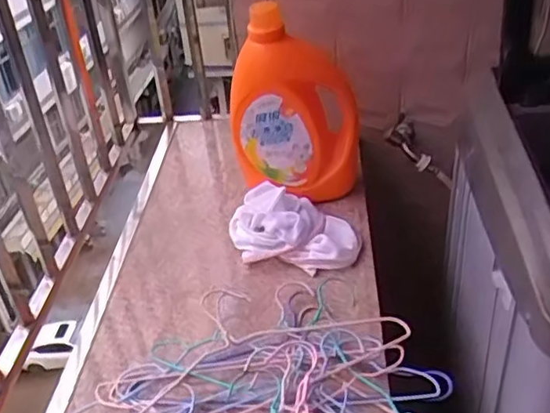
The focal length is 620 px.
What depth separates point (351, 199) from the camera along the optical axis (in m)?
1.110

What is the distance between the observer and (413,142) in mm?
1277

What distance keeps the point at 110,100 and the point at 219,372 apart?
2.250 feet

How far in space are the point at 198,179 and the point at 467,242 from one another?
56.9 centimetres

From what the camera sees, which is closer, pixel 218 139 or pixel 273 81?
pixel 273 81

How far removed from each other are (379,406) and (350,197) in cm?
44.4

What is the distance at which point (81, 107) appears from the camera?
1.155 metres

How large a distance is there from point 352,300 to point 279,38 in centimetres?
41.6

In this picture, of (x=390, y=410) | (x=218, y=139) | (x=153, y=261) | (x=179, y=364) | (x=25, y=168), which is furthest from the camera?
(x=218, y=139)

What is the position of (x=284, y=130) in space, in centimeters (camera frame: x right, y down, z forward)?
(1.5, -12.6, 101.9)

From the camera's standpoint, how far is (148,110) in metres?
1.436

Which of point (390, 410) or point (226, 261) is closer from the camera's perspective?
point (390, 410)

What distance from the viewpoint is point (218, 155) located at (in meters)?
1.330

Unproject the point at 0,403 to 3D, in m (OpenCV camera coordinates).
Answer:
(-0.368, 0.263, 0.830)

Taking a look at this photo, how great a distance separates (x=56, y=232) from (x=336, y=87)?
54.4cm

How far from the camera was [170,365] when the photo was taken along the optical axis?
81.1cm

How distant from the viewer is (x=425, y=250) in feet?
3.914

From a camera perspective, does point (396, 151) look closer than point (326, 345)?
No

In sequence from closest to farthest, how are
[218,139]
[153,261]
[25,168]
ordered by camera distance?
[25,168]
[153,261]
[218,139]

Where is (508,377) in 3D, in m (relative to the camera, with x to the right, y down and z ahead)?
(0.283, 0.207, 0.750)

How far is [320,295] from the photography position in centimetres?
88.9

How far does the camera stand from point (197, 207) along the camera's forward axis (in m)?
1.171

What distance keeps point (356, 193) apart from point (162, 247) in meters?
0.371
